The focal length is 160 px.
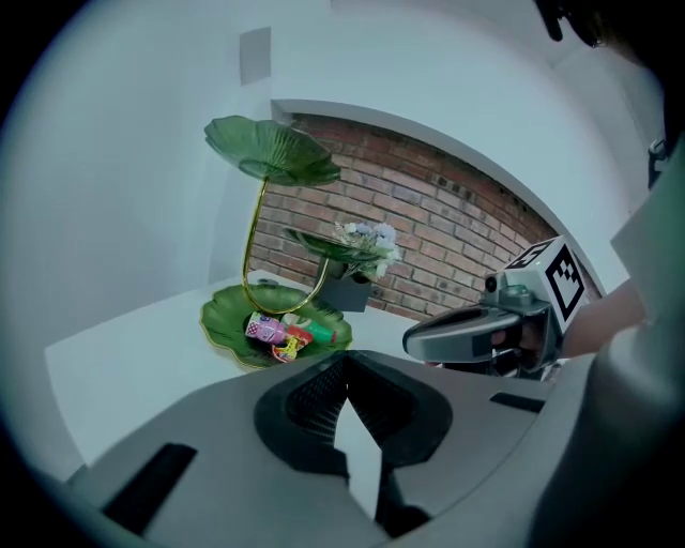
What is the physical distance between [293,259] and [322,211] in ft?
0.763

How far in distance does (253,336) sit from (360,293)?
1.043 ft

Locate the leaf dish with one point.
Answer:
[222, 319]

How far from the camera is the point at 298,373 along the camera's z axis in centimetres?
6.9

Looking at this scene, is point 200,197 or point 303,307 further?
point 200,197

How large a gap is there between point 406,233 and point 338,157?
41.5 centimetres

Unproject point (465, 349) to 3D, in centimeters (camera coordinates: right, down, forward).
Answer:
(10.1, 6.4, 10.9)

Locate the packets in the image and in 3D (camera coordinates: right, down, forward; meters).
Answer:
[276, 334], at (-0.097, 0.089, 0.215)

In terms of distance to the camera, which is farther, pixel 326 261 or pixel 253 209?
pixel 253 209

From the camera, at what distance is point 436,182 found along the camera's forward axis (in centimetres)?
56.3

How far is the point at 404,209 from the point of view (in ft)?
1.954

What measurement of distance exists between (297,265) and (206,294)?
15.53 inches

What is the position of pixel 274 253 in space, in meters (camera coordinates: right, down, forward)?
(-0.300, -0.086, 0.664)

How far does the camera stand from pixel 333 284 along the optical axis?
428mm

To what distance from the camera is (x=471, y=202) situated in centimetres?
56.2

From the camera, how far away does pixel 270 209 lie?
0.633 metres

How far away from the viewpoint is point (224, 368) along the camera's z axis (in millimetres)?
164

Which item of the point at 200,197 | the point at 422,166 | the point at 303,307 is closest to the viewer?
the point at 303,307

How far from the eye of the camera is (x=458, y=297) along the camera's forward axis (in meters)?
0.637
